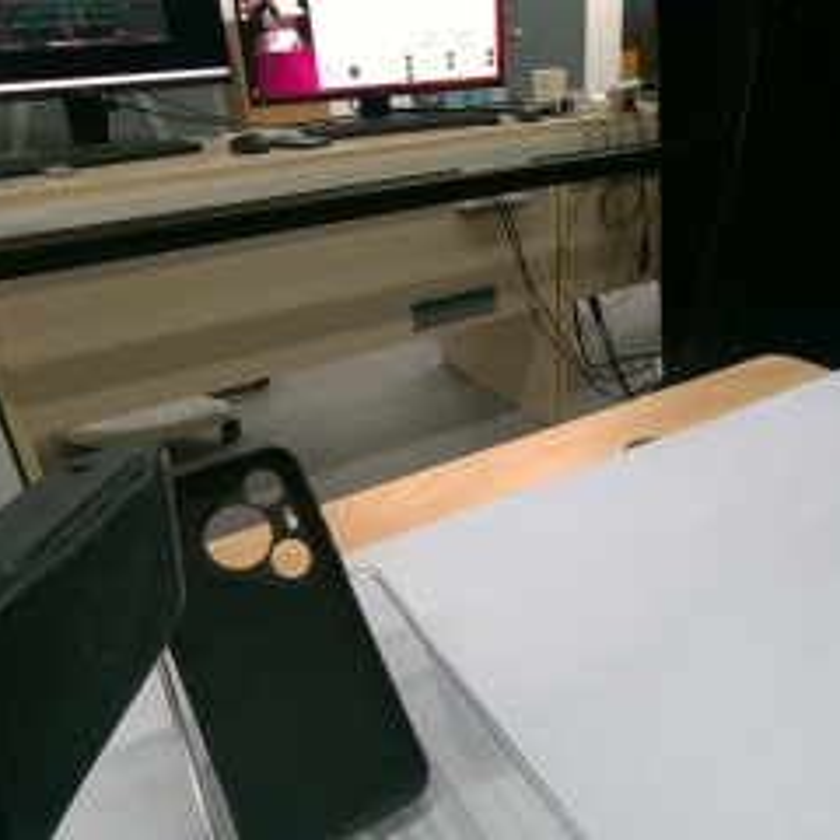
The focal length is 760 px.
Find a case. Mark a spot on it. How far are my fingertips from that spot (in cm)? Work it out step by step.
Where the fingertips would meet: pixel (518, 469), depth ~ 11.4 cm
Case: pixel (295, 666), depth ~ 32.1 cm
Ahead = object depth - fingertip depth = 32.1 - 11.4 = 20.7 cm
Right of the fingertips ~ -7.7 cm
Down from the fingertips ~ 9.7 cm
Straight-line distance = sqrt(ahead**2 + right**2 + down**2) = sqrt(20.7**2 + (-7.7)**2 + 9.7**2) = 24.1 cm
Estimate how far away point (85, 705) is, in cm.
7.0
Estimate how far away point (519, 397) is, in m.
2.000
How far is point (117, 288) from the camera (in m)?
1.323
